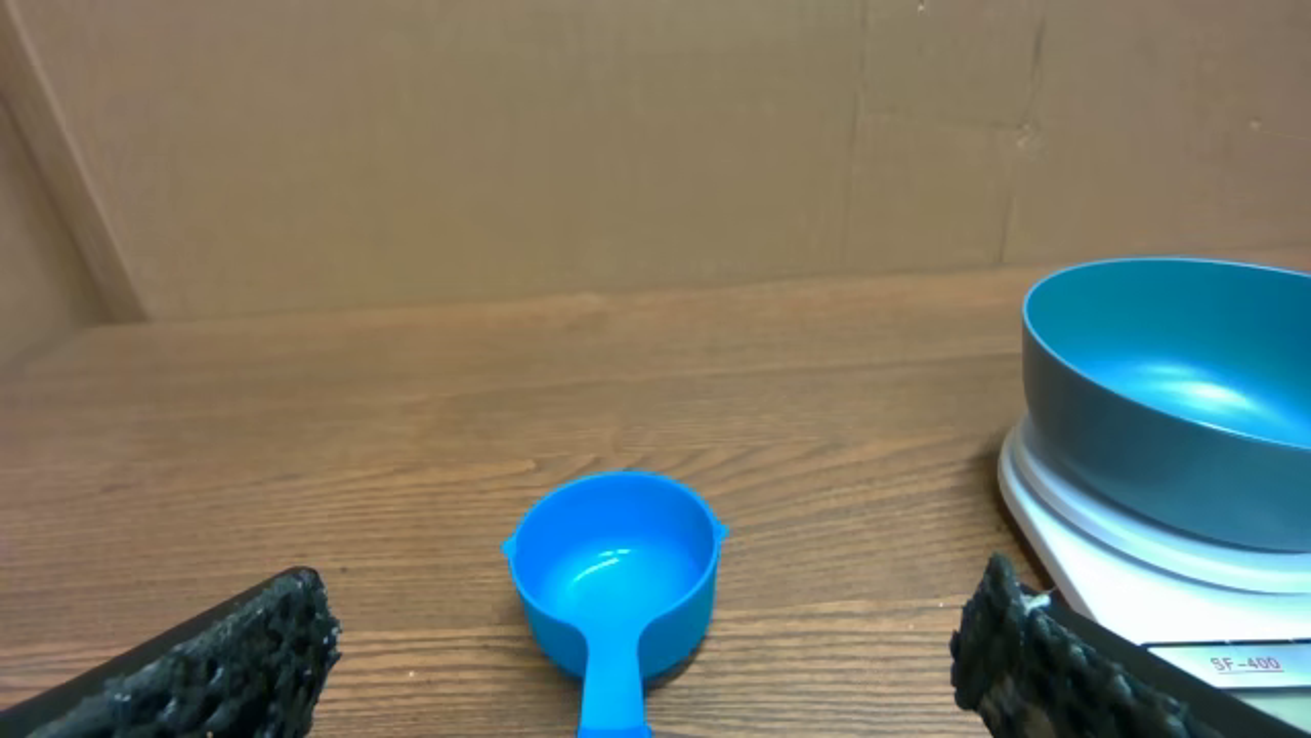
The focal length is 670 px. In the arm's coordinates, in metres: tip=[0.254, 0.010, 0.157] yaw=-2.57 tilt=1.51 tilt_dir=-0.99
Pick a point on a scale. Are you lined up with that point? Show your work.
Scale: at (1199, 597)
Where the gripper would land if lowered vertically: below the picture
Gap right in the picture ~ 0.207 m
Gap up in the picture ~ 0.117 m
Picture right, in the arm's axes = (cos(yaw), sin(yaw)) = (cos(-2.57), sin(-2.57)) = (-0.841, -0.541)
Picture up, in the arm's axes = (-sin(yaw), cos(yaw)) = (0.541, -0.841)
Move = gap right * picture right + gap up * picture up = 0.207 * (-0.841, -0.541) + 0.117 * (0.541, -0.841) = (-0.111, -0.210) m
New position = tip + move = (0.254, 0.010) + (-0.111, -0.210) = (0.143, -0.200) m
Length of the move = sqrt((-0.111)**2 + (-0.210)**2) = 0.238 m
Lined up (within 0.02 m)? 0.238 >= 0.02, so no
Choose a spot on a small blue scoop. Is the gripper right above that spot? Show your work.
Small blue scoop: at (611, 546)
Where the gripper would land if lowered vertically: below the picture
Gap right in the picture ~ -0.030 m
Gap up in the picture ~ 0.169 m
Picture right, in the arm's axes = (cos(yaw), sin(yaw)) = (cos(-2.57), sin(-2.57)) = (-0.841, -0.541)
Picture up, in the arm's axes = (-sin(yaw), cos(yaw)) = (0.541, -0.841)
Move = gap right * picture right + gap up * picture up = -0.030 * (-0.841, -0.541) + 0.169 * (0.541, -0.841) = (0.117, -0.126) m
New position = tip + move = (0.254, 0.010) + (0.117, -0.126) = (0.371, -0.116) m
Length of the move = sqrt(0.117**2 + (-0.126)**2) = 0.172 m
Lined up (within 0.02 m)? 0.172 >= 0.02, so no
